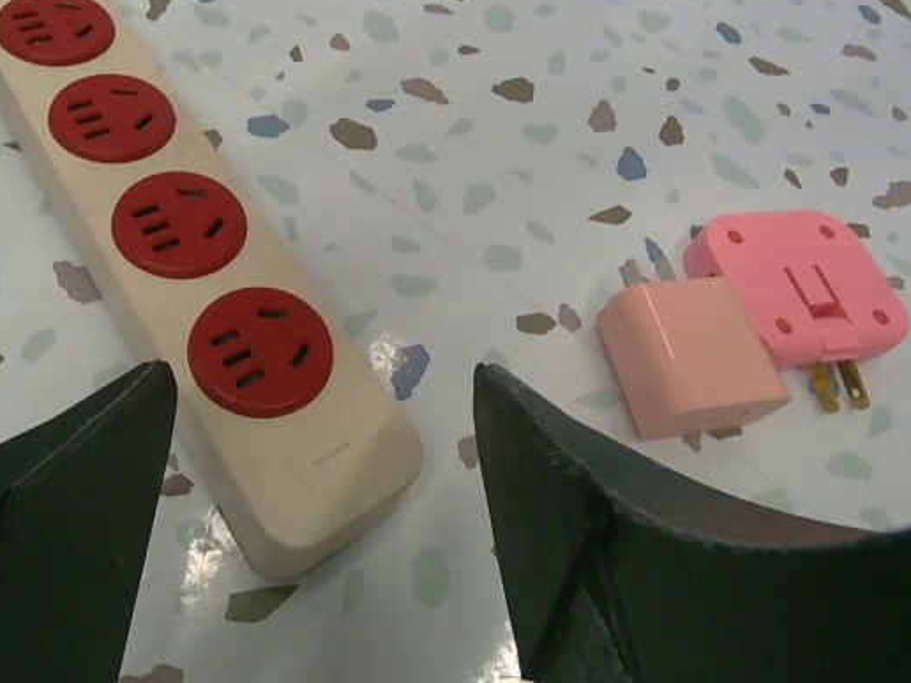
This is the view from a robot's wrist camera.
Question: If a cloth were dragged sideways across the view toward the right, which would be the final one it met, the power strip or the plug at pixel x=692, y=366?
Answer: the plug

Question: If the image were rotated 180 degrees in its own plane, which side of the plug would the power strip be on, right or left?
Answer: right

